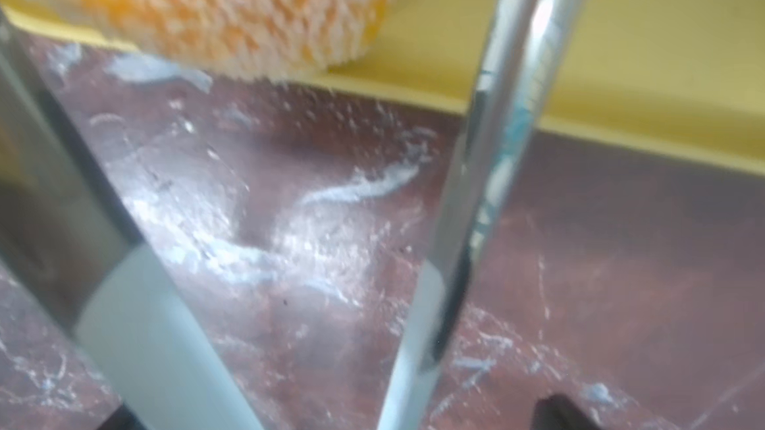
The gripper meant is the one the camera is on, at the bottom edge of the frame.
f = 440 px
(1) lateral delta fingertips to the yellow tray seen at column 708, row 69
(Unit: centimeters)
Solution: right 8.5 cm
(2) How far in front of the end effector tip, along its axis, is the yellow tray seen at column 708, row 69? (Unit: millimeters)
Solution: about 41 mm
